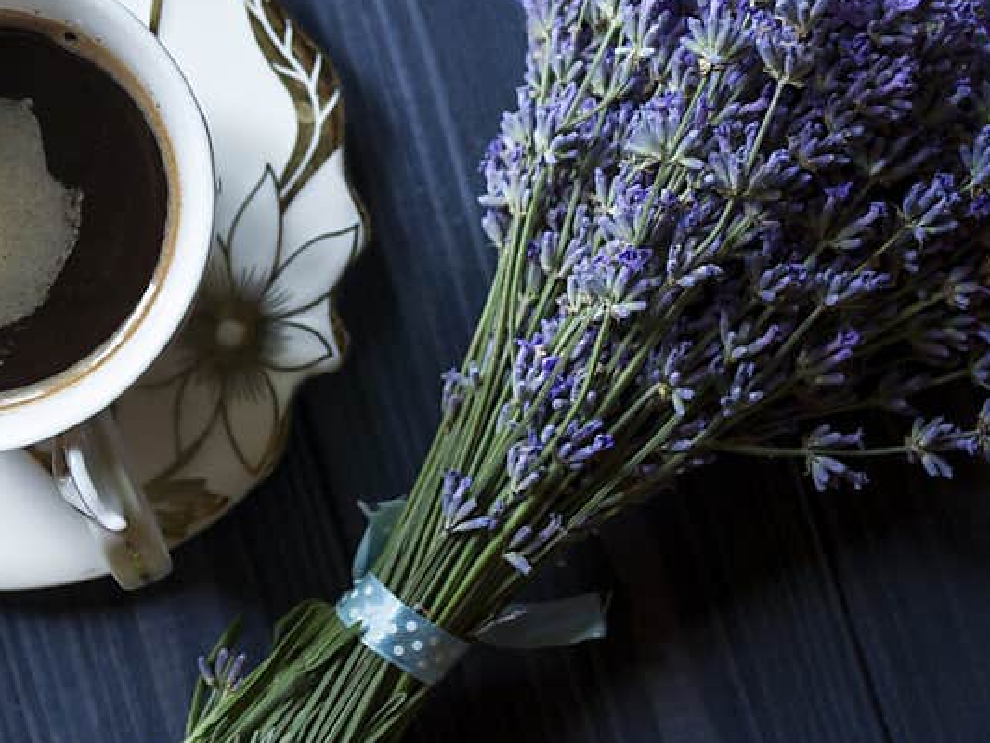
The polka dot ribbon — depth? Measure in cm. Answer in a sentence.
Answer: Its depth is about 44.4 cm.
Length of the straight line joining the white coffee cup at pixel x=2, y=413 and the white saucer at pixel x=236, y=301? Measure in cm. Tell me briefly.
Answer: approx 5.4 cm
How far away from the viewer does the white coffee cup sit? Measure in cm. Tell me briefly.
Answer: About 43.1 cm from the camera.
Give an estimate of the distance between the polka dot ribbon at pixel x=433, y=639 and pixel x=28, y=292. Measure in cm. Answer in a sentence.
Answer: My estimate is 10.0 cm.
